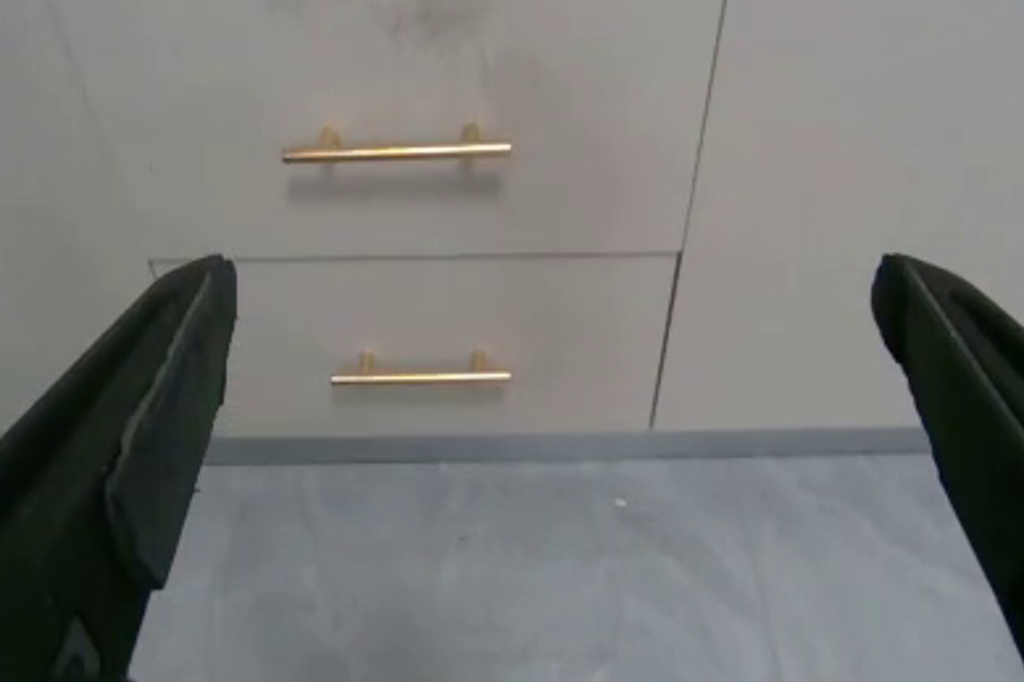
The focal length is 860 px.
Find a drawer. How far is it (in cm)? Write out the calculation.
Position in the image: (548, 53)
Opposite edges: (95, 115), (703, 106)
Size in pixels = sqrt((703 - 95)**2 + (115 - 106)**2) = 608 px
Real size ~ 41.2 cm
Distance from the camera = focal length * real size / size in pixels = 860 * 41.2 / 608 = 58.3 cm
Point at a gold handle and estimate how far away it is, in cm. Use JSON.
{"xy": [475, 146], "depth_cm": 57.2}
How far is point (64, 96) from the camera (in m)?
0.570
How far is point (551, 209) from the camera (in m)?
0.632
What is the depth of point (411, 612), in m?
0.807
